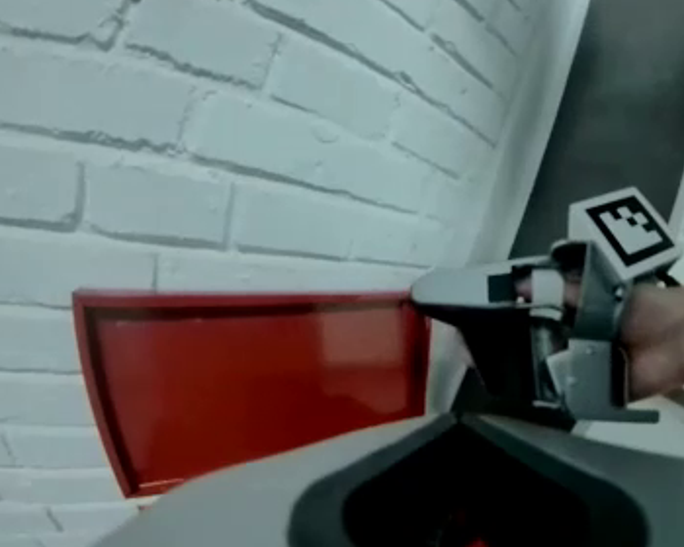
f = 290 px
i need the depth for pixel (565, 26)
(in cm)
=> About 27.6 cm
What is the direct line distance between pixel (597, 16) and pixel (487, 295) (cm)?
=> About 50.0 cm
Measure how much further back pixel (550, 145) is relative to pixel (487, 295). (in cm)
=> About 16.7 cm
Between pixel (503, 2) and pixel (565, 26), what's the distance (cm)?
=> About 13.7 cm
